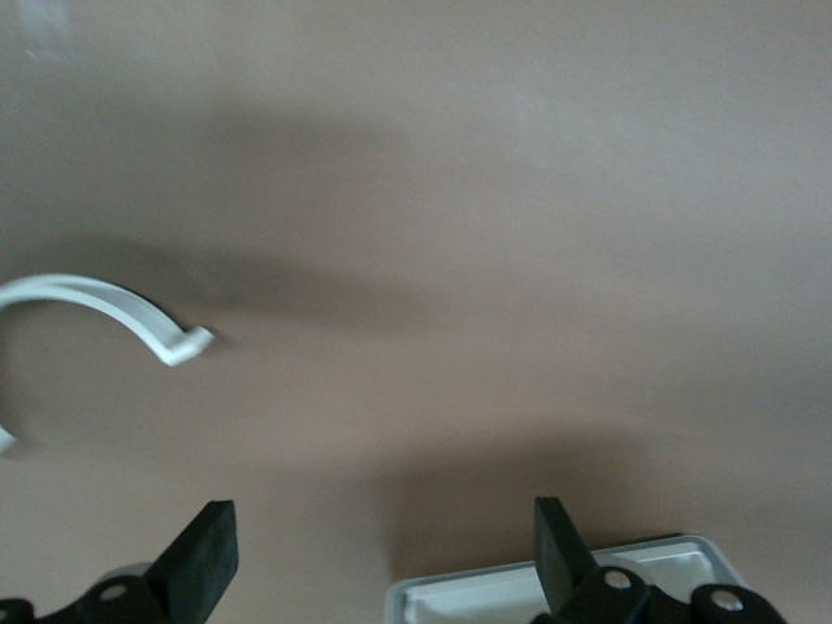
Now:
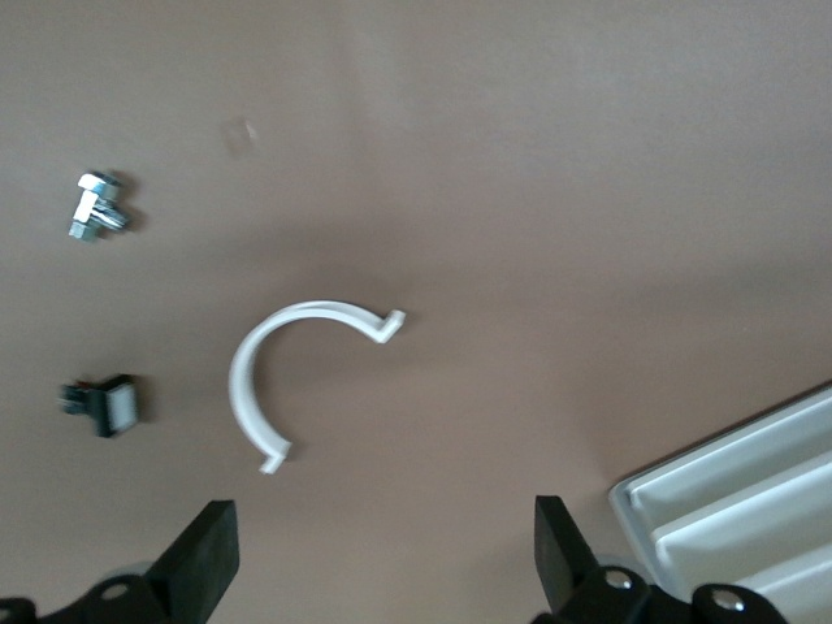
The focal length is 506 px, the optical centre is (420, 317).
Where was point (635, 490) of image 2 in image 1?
[414, 597]
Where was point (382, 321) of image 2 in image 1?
[180, 336]
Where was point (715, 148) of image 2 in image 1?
[622, 279]
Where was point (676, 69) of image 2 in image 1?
[616, 178]
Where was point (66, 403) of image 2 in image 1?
out of view
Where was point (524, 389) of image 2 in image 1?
[332, 460]
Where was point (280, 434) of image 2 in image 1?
[4, 425]
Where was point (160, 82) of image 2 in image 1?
out of view
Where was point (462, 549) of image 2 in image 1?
hidden
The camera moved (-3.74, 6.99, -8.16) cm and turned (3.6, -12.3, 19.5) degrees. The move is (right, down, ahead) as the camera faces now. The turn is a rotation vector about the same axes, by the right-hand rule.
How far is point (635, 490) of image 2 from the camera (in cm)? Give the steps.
In image 1: (414, 597)
Lens distortion: small
Without the rotation = (414, 597) rotated by (-3.6, 12.3, -19.5) degrees = (632, 618)
Disparity in y = 618 - 490 = 128 px
Pixels from centre = 618 - 317 = 301 px
Depth = (focal length × move down - pixels from centre × move ahead) / disparity = (506 × 6.99 - 301 × (-8.16)) / 128 = (3536.94 - (-2456.16)) / 128 = 5993.1 / 128 = 46.8 cm
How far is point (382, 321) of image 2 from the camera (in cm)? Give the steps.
In image 1: (180, 336)
Lens distortion: small
Without the rotation = (180, 336) rotated by (-3.6, 12.3, -19.5) degrees = (323, 422)
Disparity in y = 422 - 321 = 101 px
Pixels from centre = 422 - 317 = 105 px
Depth = (focal length × move down - pixels from centre × move ahead) / disparity = (506 × 6.99 - 105 × (-8.16)) / 101 = (3536.94 - (-856.8)) / 101 = 4393.74 / 101 = 43.5 cm
